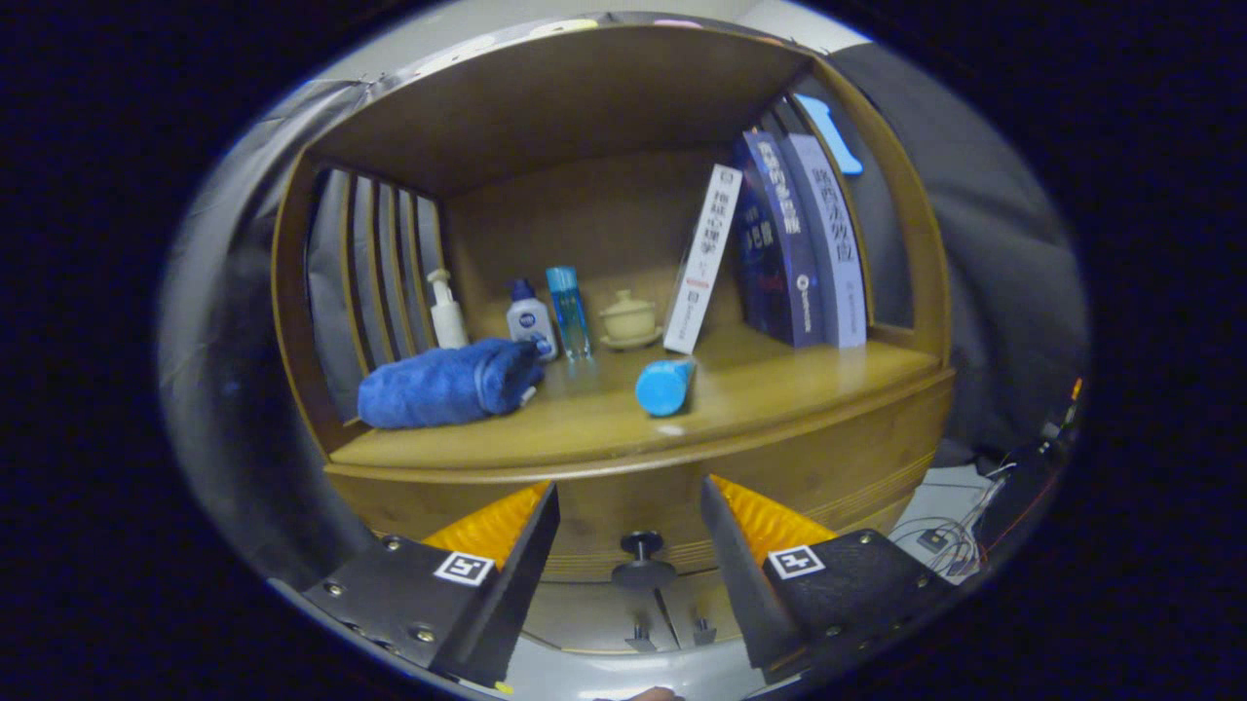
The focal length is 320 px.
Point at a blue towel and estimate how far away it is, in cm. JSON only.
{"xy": [452, 386], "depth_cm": 22.4}
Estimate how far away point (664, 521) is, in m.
0.164
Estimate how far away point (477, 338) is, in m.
0.500
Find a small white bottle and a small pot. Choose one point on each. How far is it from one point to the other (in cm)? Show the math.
Small white bottle: at (526, 324), depth: about 42.6 cm
Small pot: at (629, 314), depth: about 38.9 cm
Difference in the image plane: about 14.4 cm
Depth difference = 42.6 - 38.9 = 3.7 cm
Total distance = sqrt(difference in the image plane^2 + depth difference^2) = sqrt(14.4^2 + 3.7^2) = 14.9 cm
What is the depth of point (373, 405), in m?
0.218
